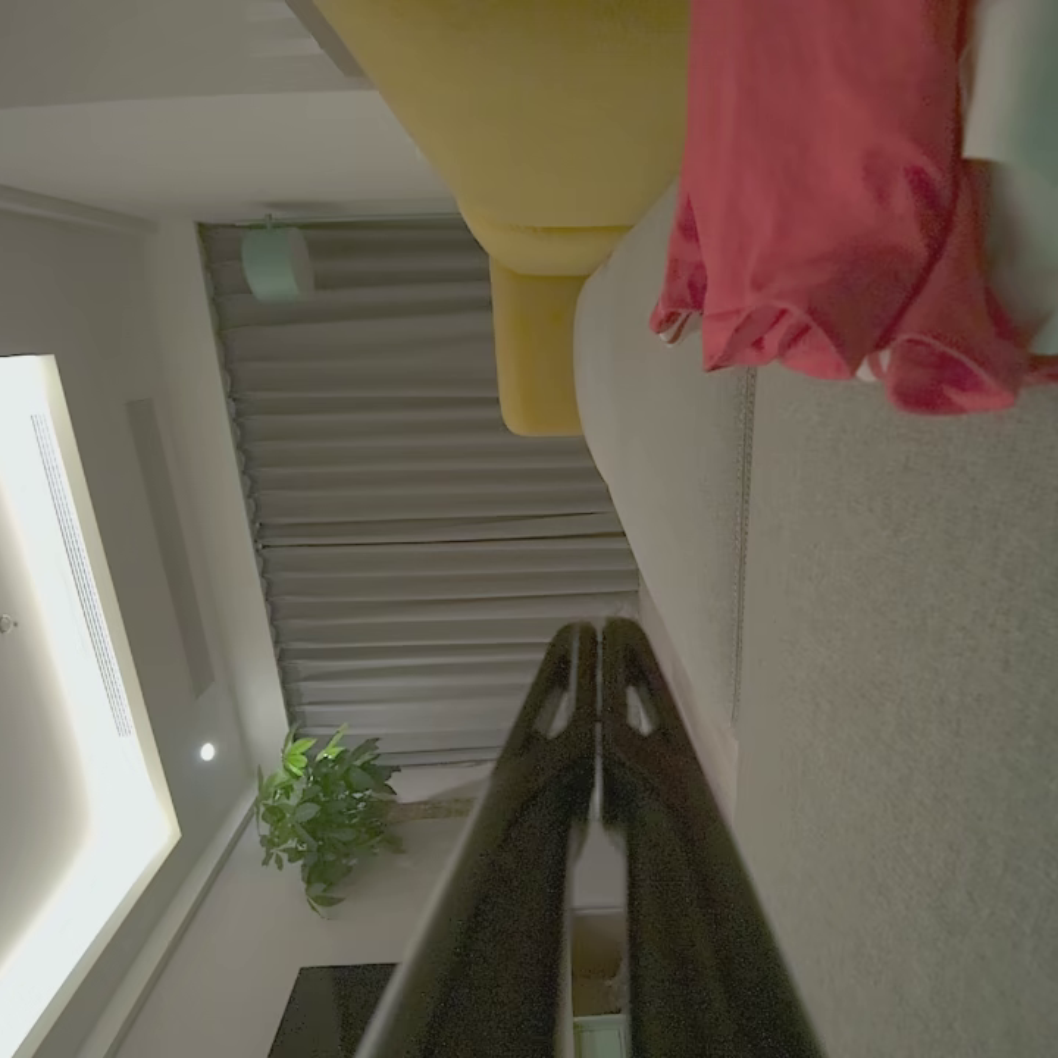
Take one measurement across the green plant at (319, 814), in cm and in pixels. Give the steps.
Physical size ≈ 71.7 cm
Endpoints: (264, 862), (379, 764)
Size in pixels = √((379 - 264)² + (862 - 764)²) = 151 px
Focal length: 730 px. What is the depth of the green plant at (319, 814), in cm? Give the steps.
Distance from the camera = focal length × physical size / size in pixels = 730 × 71.7 / 151 = 346.6 cm
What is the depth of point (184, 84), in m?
1.50
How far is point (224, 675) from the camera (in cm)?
390.5
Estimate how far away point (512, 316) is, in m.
2.66
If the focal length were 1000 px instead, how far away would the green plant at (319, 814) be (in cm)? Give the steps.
Distance from the camera = focal length × physical size / size in pixels = 1000 × 71.7 / 151 = 474.8 cm
